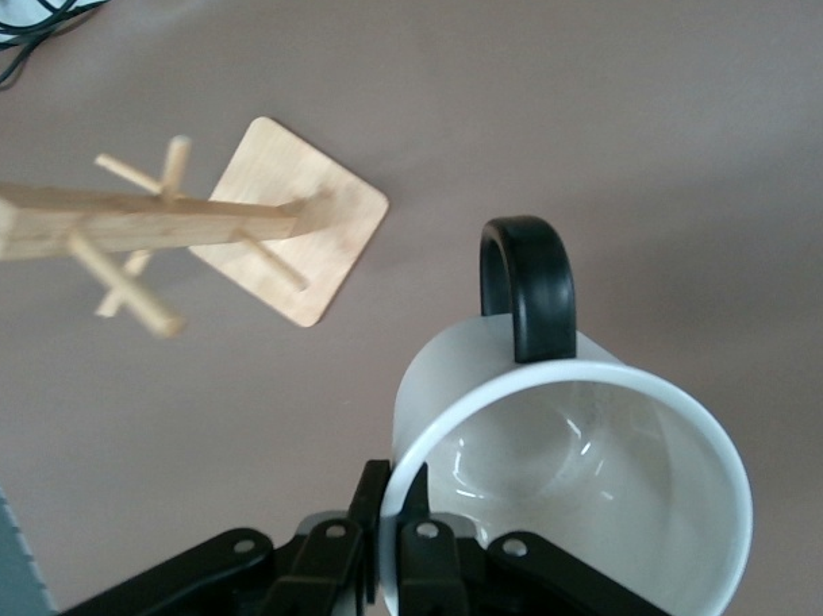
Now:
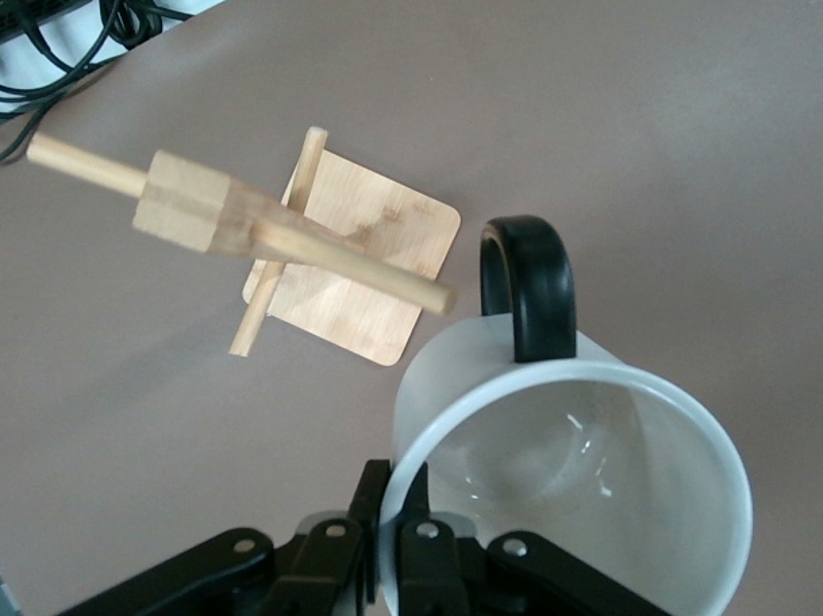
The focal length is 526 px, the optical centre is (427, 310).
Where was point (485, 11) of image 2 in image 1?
[443, 4]
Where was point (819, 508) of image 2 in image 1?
hidden
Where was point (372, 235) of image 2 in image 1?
[305, 208]
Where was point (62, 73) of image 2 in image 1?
[49, 13]
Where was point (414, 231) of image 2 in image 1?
[343, 210]
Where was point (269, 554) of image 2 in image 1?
on the gripper
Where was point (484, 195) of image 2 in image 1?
[414, 185]
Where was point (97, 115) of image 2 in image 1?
[80, 57]
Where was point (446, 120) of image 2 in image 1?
[390, 108]
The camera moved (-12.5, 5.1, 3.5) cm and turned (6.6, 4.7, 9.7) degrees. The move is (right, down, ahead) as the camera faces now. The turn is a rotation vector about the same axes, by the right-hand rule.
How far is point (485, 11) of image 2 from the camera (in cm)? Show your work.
Same point in image 1: (443, 4)
Lens distortion: small
With the camera's turn undone = (443, 4) rotated by (-6.6, -4.7, -9.7) degrees = (356, 84)
Shift in x = 356 - 485 = -129 px
Pixels from centre = 356 - 427 = -71 px
Depth = (focal length × move right - pixels from centre × move ahead) / shift = (526 × (-12.5) - (-71) × 3.5) / (-129) = (-6575 - (-248.5)) / (-129) = -6326.5 / (-129) = 49.0 cm
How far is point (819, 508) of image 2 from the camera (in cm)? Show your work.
Same point in image 1: hidden, so can't triangulate
Depth ≈ 50.6 cm
